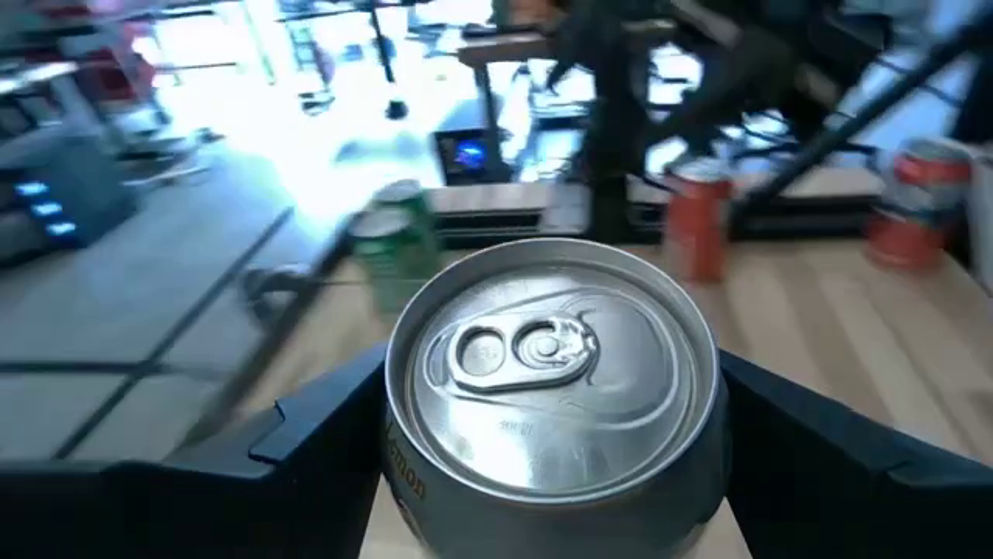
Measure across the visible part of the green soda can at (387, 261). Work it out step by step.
Physical size: about 6.6 cm
Endpoints: (367, 271), (424, 245)
Size in pixels = sqrt((424 - 367)^2 + (271 - 245)^2) = 63 px
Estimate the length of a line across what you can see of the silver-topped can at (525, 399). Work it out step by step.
Physical size: about 5.2 cm
Endpoints: (388, 399), (725, 399)
Size in pixels = 725 - 388 = 337 px
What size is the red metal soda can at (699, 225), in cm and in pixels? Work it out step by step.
Physical size: about 12.8 cm
Endpoints: (699, 159), (699, 280)
Size in pixels = 280 - 159 = 121 px
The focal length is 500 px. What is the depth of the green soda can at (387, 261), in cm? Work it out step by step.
Distance = focal length * physical size / size in pixels = 500 * 6.6 / 63 = 52.4 cm
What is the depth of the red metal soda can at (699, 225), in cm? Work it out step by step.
Distance = focal length * physical size / size in pixels = 500 * 12.8 / 121 = 52.9 cm
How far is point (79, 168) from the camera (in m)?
2.813
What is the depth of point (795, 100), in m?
0.252
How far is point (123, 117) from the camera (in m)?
3.901
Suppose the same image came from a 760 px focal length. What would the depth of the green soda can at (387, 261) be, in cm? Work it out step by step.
Distance = focal length * physical size / size in pixels = 760 * 6.6 / 63 = 79.6 cm
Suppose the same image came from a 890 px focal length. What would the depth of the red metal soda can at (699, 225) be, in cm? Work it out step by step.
Distance = focal length * physical size / size in pixels = 890 * 12.8 / 121 = 94.1 cm
